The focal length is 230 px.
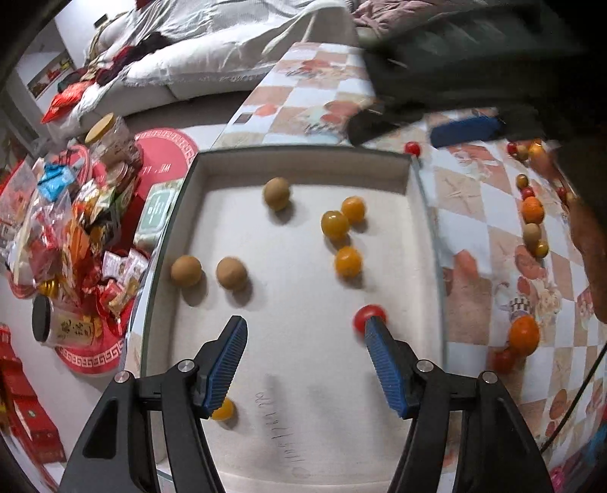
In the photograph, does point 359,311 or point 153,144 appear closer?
point 359,311

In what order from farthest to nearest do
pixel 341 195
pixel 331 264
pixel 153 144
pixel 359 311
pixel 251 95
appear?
pixel 153 144 > pixel 251 95 > pixel 341 195 > pixel 331 264 > pixel 359 311

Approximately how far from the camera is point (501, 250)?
0.18 metres

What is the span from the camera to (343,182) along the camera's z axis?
21.2 cm

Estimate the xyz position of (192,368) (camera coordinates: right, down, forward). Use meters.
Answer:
(-0.040, 0.038, 0.068)

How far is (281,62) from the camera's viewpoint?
328 mm

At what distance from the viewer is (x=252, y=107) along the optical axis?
0.888 ft

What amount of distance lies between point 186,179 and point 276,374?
178mm

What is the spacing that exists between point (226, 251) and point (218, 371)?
0.13 meters

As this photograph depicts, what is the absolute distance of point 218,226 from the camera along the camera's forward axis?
0.652 feet

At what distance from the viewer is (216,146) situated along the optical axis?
24.4 cm

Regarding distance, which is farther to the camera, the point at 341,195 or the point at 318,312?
the point at 341,195

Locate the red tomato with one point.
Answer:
(370, 314)

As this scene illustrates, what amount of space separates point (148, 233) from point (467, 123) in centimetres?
47.0

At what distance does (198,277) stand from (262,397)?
104 mm

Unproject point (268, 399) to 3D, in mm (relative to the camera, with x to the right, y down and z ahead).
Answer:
(-26, 100, 144)

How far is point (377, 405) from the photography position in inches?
5.54

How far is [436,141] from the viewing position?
13.4cm
